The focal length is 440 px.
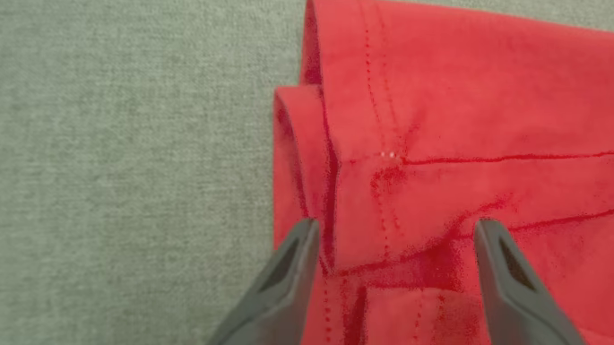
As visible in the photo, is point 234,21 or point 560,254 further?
point 234,21

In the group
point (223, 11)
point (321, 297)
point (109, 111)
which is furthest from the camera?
point (223, 11)

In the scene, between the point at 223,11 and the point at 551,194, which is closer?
the point at 551,194

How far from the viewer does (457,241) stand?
0.109 meters

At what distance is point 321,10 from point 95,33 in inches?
2.64

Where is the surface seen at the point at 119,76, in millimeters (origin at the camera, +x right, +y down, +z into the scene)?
(-52, -27, 133)

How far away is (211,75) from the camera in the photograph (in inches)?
5.30

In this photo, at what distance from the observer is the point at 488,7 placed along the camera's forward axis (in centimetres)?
16.2

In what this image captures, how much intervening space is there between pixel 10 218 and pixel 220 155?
0.049 meters

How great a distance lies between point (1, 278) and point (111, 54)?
0.066 m

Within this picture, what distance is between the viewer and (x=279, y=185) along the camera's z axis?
117 millimetres

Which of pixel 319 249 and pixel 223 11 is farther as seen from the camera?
pixel 223 11

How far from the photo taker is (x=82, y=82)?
0.131 metres

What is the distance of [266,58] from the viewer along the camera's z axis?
0.457ft

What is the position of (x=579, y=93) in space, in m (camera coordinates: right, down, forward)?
(0.080, -0.024, 0.119)

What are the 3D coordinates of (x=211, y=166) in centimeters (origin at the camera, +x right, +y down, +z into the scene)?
(-2.5, -0.2, 12.1)

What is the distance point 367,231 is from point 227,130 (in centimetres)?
5.0

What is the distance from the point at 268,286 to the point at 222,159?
47mm

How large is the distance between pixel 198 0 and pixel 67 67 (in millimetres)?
44

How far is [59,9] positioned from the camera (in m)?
0.144

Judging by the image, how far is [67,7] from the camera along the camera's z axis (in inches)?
5.70

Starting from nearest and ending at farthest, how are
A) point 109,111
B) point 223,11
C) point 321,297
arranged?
point 321,297 < point 109,111 < point 223,11

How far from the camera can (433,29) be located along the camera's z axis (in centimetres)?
12.1
